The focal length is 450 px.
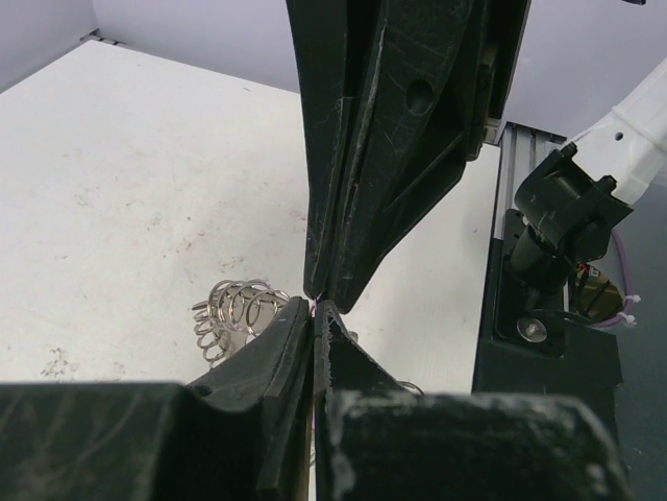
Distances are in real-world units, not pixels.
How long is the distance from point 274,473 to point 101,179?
0.561 meters

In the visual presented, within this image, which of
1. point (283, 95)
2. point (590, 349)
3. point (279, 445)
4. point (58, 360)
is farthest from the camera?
point (283, 95)

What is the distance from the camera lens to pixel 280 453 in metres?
0.074

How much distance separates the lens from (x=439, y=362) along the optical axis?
426 mm

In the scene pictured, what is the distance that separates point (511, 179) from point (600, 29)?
21.9 centimetres

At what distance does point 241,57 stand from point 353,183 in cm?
71.1

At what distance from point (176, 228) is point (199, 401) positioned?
1.618 feet

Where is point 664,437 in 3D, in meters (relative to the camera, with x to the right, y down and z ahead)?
(0.294, 0.166, 0.397)

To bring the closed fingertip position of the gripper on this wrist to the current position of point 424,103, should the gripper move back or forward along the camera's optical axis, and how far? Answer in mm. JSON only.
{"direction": "back", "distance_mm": 20}

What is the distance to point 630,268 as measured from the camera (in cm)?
53.5

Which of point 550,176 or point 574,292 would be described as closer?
point 550,176

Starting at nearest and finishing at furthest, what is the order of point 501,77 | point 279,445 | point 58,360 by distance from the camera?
point 279,445
point 501,77
point 58,360

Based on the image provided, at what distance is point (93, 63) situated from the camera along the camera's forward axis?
0.715 meters

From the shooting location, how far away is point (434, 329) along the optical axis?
450 mm

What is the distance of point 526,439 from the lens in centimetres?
3.1

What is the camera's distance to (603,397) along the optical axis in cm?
41.6

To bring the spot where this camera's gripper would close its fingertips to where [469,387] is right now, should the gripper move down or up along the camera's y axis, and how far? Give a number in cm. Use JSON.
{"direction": "down", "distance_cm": 10.7}

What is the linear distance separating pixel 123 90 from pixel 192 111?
117 millimetres

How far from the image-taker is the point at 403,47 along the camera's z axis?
0.122 metres

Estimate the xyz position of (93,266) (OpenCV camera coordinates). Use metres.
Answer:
(-0.246, 0.017, 0.456)

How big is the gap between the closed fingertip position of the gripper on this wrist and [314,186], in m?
0.040

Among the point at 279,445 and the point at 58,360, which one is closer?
the point at 279,445

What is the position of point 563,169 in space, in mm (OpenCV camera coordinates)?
(205, -72, 403)

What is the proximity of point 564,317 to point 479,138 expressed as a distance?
36.1cm

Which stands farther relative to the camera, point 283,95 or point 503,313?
point 283,95

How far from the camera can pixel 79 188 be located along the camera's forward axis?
0.528 m

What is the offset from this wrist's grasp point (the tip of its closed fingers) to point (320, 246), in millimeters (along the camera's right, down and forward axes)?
(2, -20, 7)
